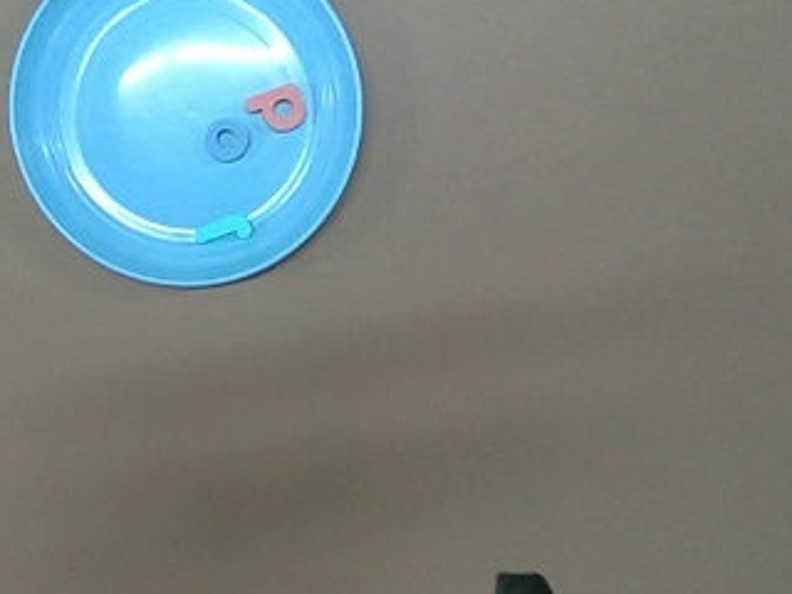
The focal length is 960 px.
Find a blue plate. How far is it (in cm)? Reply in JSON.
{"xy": [186, 75], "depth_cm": 55.0}
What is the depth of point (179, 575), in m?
0.585
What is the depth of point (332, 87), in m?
0.542
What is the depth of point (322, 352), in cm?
57.1
